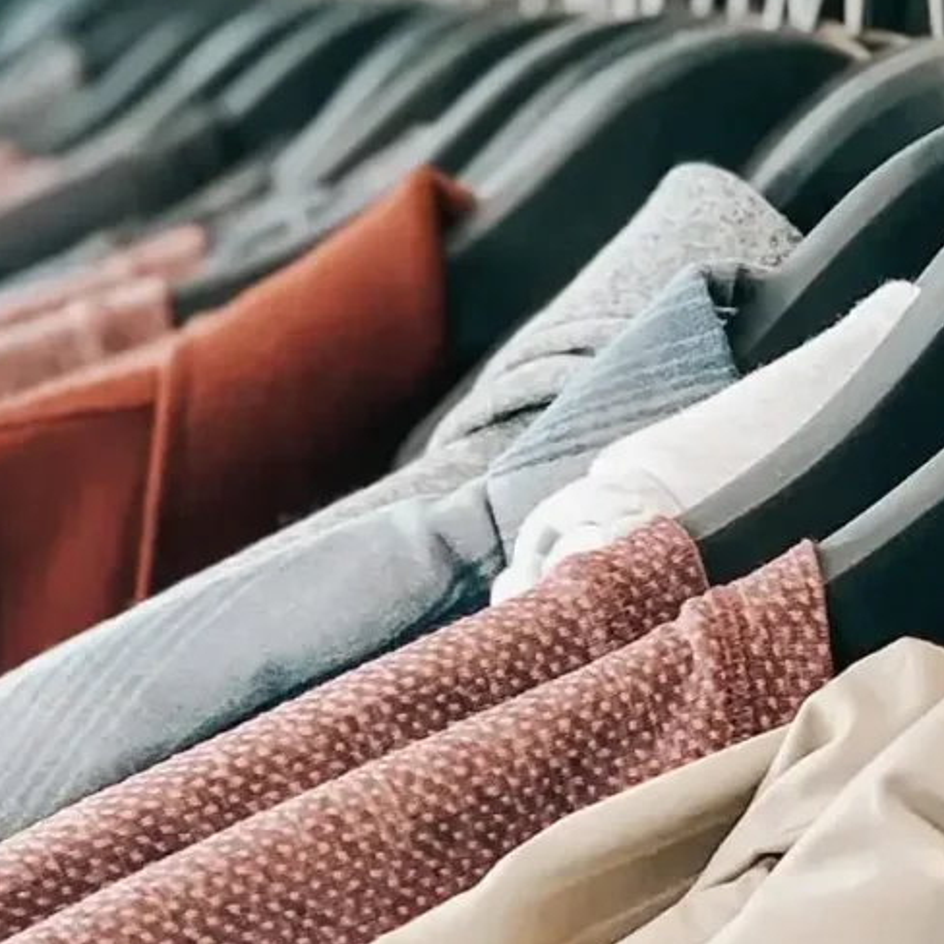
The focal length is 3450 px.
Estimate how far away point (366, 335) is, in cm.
106.5
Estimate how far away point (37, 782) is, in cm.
86.4
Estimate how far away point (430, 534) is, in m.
0.905
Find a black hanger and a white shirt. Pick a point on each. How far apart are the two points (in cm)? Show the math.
Black hanger: pixel (619, 165), depth ≈ 112.0 cm
White shirt: pixel (699, 445), depth ≈ 88.6 cm
Offset across the image ≈ 8.7 cm
Depth offset = 112.0 − 88.6 = 23.4 cm
Total distance = √(offset across the image² + depth offset²) = √(8.7² + 23.4²) = 25.0 cm
